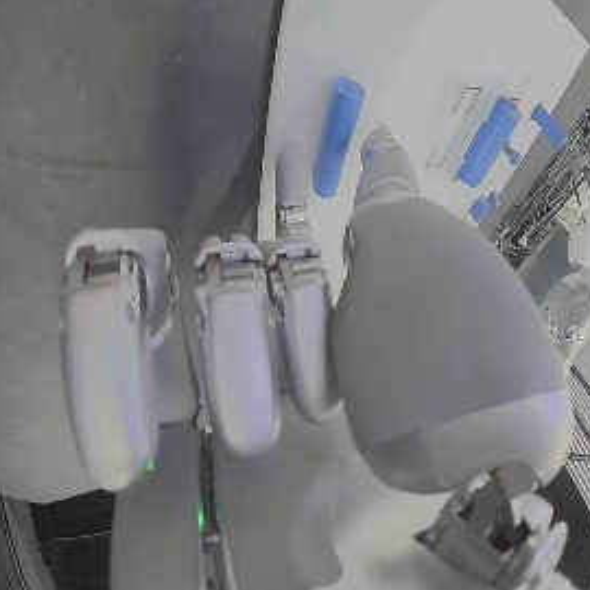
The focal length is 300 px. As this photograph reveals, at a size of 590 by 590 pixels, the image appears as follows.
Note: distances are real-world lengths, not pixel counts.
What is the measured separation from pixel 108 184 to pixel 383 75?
13.2 centimetres

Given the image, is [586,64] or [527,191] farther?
[527,191]

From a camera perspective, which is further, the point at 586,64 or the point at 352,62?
the point at 586,64

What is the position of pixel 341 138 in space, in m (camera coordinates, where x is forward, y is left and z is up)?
(0.121, -0.020, 0.055)

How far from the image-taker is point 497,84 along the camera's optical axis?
0.516 ft

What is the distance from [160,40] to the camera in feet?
0.26

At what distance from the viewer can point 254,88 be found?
10.9 centimetres

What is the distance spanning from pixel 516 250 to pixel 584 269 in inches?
20.73

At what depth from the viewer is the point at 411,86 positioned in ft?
0.43

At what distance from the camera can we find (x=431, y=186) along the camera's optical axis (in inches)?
8.50

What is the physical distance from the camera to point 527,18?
4.66 inches

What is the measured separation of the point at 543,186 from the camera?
1.685 ft

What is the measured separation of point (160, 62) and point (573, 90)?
509 millimetres

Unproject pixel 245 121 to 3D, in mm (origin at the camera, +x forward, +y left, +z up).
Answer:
(119, 23, 59)

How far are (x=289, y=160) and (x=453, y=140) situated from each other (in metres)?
0.14

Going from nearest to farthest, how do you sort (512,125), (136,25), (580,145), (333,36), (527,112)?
1. (136,25)
2. (333,36)
3. (512,125)
4. (527,112)
5. (580,145)

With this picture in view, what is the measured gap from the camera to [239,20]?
0.282ft

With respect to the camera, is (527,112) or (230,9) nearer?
(230,9)

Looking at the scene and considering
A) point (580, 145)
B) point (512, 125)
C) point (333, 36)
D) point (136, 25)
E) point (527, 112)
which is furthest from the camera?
point (580, 145)

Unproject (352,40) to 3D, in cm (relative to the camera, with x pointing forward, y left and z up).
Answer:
(10.1, -2.1, 8.4)

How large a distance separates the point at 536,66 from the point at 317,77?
222 millimetres

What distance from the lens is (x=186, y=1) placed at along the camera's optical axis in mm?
74

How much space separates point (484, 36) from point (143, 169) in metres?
0.19
